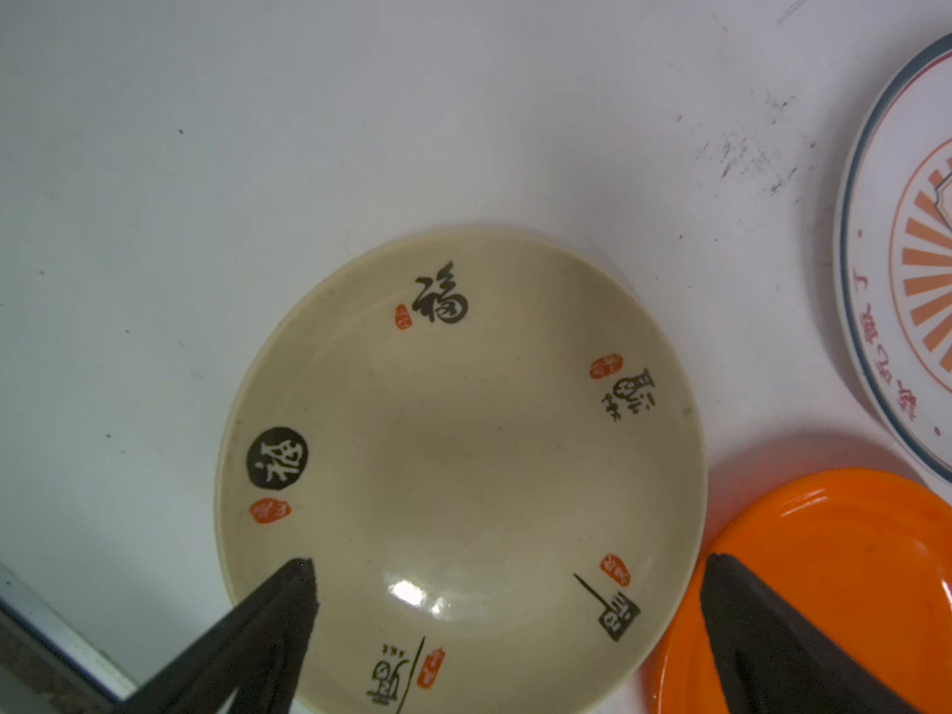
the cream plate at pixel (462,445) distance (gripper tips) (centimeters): 5.4
